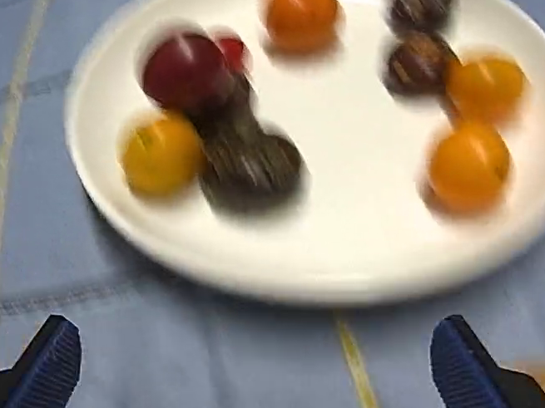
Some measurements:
If I crop a thin strip at a time from the right side, which of the dark fruit seen at (416, 64) or the red fruit seen at (185, 76) stays in the picture longer?
the red fruit
Which object has less sideways clearance from the picture's right border, the red fruit seen at (185, 76) or the dark fruit seen at (416, 64)?
the dark fruit
Which way should the camera turn, right or left, for the white plate seen at (360, 237) to leave the frame before whatever is at the centre of the current view does?
left
